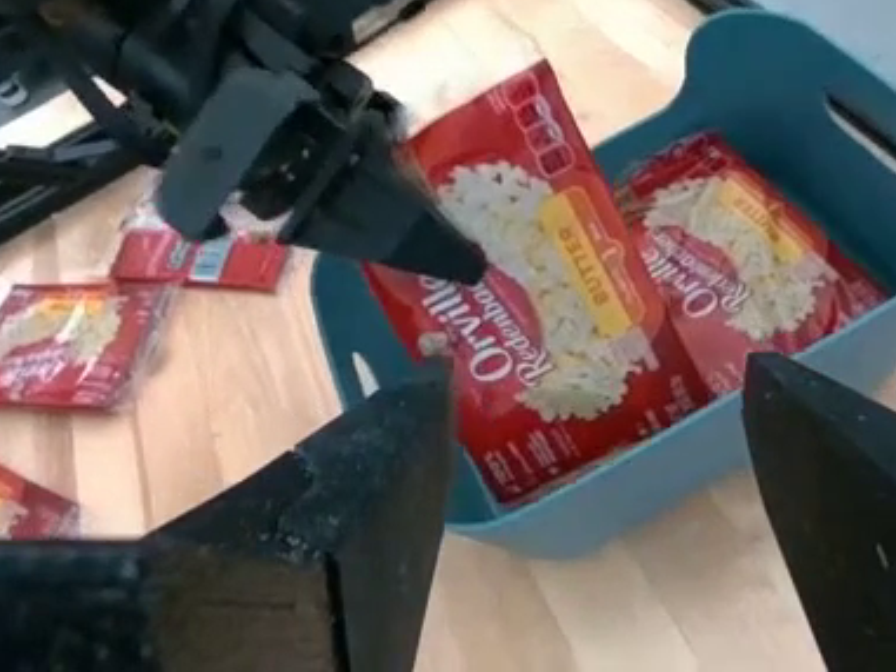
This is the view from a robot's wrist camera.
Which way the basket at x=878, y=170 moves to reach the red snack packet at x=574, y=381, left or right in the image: left.
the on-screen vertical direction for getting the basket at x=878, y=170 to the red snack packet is down
